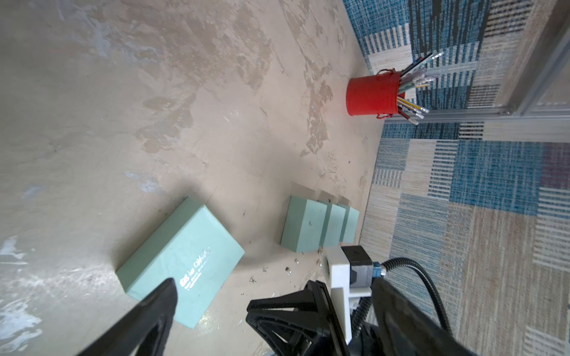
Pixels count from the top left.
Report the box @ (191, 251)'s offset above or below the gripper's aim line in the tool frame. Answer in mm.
down by 62mm
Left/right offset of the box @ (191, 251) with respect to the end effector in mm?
left by 81mm
